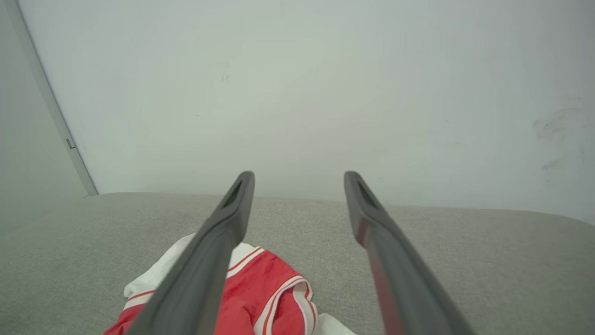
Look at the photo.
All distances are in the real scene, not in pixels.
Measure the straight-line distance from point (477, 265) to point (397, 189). 32.4 centimeters
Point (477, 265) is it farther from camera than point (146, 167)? no
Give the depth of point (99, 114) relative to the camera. 71.7 centimeters
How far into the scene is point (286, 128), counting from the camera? 59.1 centimeters
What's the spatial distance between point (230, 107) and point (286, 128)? 16.2 centimeters
